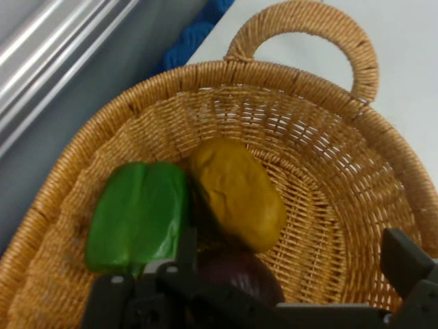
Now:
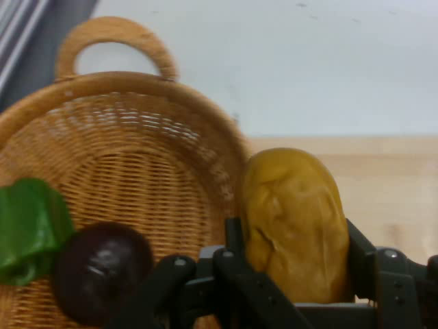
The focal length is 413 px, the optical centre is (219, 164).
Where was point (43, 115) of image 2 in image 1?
[195, 91]
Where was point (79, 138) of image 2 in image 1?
[214, 124]
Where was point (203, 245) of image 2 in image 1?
[328, 305]
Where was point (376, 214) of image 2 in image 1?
out of view
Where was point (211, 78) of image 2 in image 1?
[379, 102]
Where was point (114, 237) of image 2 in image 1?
[252, 276]
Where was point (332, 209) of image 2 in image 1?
out of view
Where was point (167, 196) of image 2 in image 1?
[300, 230]
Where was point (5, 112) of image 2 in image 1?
[158, 76]
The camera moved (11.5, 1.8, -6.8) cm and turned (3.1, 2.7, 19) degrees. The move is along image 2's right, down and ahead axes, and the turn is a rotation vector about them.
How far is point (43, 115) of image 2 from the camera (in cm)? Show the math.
Match in image 1: (195, 91)
Lens distortion: small
Without the rotation = (195, 91) rotated by (-3.1, -2.7, -19) degrees = (157, 128)
Disparity in x = 157 − 43 = 114 px
Pixels from centre = 157 − 219 = -62 px
Depth = (focal length × move right − pixels from centre × move ahead) / disparity = (413 × 11.5 − (-62) × (-6.8)) / 114 = (4749.5 − 421.6) / 114 = 4327.9 / 114 = 38.0 cm
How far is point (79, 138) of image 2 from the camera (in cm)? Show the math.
Match in image 1: (214, 124)
Lens distortion: small
Without the rotation = (214, 124) rotated by (-3.1, -2.7, -19) degrees = (186, 153)
Disparity in x = 186 − 79 = 107 px
Pixels from centre = 186 − 219 = -33 px
Depth = (focal length × move right − pixels from centre × move ahead) / disparity = (413 × 11.5 − (-33) × (-6.8)) / 107 = (4749.5 − 224.4) / 107 = 4525.1 / 107 = 42.3 cm
